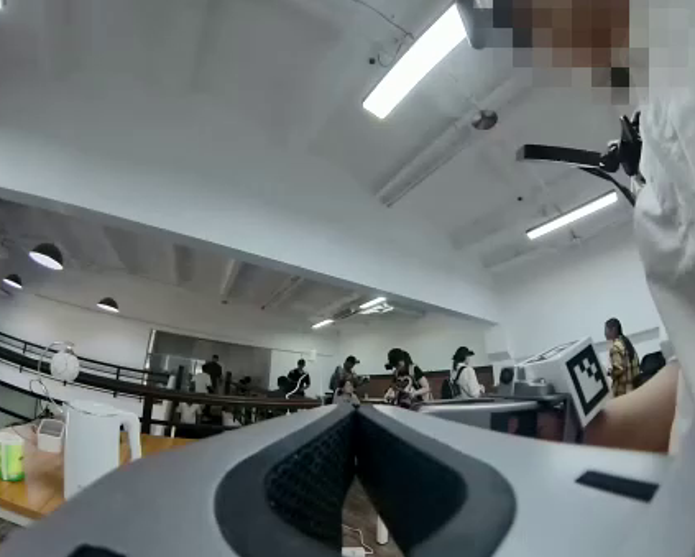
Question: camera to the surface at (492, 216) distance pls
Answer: about 341 cm

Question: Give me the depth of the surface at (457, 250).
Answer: about 393 cm

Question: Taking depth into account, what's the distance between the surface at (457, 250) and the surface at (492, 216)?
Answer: about 80 cm

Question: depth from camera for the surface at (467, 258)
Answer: about 405 cm

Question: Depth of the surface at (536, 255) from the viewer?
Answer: about 374 cm

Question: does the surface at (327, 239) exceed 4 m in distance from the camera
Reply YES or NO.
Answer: NO

